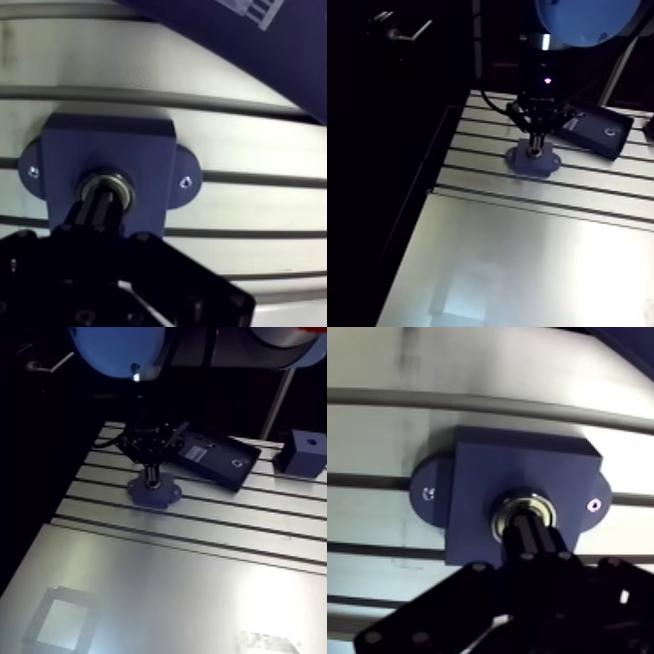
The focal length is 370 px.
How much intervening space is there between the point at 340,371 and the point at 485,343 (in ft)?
0.24

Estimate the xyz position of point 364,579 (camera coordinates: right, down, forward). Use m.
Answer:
(-0.086, 0.061, 0.239)

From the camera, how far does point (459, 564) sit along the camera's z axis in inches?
8.19

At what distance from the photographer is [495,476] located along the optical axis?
18.3 cm

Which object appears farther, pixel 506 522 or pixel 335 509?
pixel 335 509

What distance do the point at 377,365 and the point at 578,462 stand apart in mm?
112

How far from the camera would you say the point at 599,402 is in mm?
195

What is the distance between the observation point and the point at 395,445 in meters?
0.20

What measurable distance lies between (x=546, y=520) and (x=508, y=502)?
22 millimetres

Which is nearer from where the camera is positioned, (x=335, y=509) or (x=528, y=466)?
(x=528, y=466)

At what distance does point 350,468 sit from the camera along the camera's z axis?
0.20 meters

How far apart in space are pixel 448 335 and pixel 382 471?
0.08 m

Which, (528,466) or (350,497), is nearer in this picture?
(528,466)

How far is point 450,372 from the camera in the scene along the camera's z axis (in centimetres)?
17.9

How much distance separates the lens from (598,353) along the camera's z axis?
0.18 metres

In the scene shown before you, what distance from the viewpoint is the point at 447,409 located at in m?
0.19

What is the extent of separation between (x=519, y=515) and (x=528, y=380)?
0.07 meters

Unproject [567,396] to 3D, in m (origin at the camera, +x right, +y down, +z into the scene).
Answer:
(0.041, -0.050, 0.191)

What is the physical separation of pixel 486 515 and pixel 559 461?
0.05m

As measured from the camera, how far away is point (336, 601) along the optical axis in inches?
9.88

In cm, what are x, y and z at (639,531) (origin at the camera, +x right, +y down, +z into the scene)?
(10.5, 2.8, 24.5)
